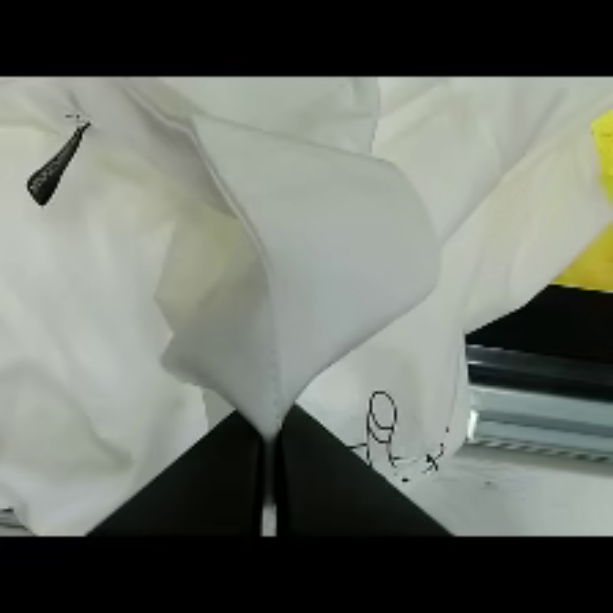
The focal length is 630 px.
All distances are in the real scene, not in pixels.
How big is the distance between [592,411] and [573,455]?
3.1 centimetres

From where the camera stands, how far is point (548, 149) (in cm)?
30.1

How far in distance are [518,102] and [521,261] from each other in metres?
0.077

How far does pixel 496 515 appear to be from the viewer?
39.3 centimetres

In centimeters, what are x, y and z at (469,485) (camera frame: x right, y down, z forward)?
(12.5, 9.0, 38.6)

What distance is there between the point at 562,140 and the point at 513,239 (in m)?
0.050

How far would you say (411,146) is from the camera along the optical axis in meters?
0.284

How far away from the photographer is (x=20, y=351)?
35.4cm

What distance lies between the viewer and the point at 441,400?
31.7 centimetres

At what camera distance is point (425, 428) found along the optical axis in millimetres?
320

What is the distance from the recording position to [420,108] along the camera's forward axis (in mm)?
285

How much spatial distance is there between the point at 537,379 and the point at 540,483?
0.072 metres

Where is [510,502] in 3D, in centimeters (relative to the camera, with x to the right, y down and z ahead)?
(15.1, 10.0, 38.9)

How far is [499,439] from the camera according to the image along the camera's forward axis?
1.222ft

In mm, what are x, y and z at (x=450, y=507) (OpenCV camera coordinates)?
(115, 105, 392)

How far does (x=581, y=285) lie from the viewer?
1.089ft

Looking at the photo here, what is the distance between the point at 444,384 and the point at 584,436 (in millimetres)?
116

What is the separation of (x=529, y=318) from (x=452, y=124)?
11.8 centimetres
